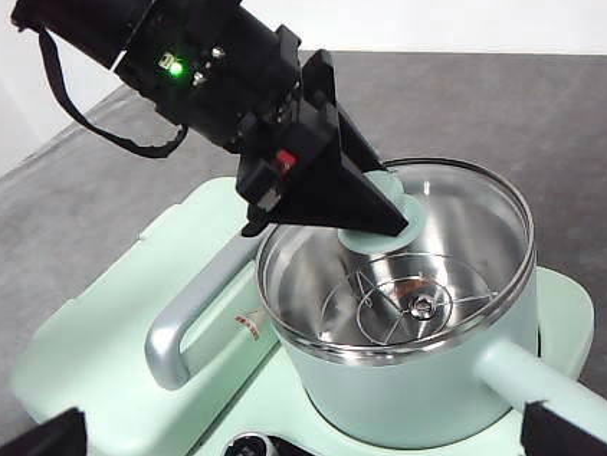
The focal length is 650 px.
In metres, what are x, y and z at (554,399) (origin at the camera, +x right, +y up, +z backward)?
(0.114, -0.078, -0.291)

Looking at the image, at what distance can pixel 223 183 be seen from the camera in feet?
1.87

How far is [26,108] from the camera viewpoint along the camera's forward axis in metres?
1.55

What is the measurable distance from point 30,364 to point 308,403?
20.3 cm

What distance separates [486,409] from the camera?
34.6 centimetres

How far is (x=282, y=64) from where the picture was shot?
0.30 metres

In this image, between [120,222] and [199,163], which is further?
[199,163]

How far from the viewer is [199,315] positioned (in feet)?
1.33

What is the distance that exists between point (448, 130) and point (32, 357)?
1.517ft

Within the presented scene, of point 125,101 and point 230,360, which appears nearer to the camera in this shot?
point 230,360

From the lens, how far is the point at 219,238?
50.5 centimetres

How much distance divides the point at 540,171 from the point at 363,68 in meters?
0.34

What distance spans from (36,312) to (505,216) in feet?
1.62

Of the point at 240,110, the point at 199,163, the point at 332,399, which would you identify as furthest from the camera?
the point at 199,163

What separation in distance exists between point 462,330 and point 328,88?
0.14 metres

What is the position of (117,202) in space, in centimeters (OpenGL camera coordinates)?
(-22.3, 3.1, -78.2)

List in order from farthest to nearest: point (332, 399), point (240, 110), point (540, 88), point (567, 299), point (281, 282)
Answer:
1. point (540, 88)
2. point (567, 299)
3. point (281, 282)
4. point (332, 399)
5. point (240, 110)

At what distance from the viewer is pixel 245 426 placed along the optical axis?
0.41 metres

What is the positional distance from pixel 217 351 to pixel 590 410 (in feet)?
0.74

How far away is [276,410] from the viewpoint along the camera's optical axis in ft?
1.34

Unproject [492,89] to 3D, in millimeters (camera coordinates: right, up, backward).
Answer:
(208, 152, -728)

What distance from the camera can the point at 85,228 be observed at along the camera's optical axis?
75.5 cm

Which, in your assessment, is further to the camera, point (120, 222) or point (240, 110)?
point (120, 222)
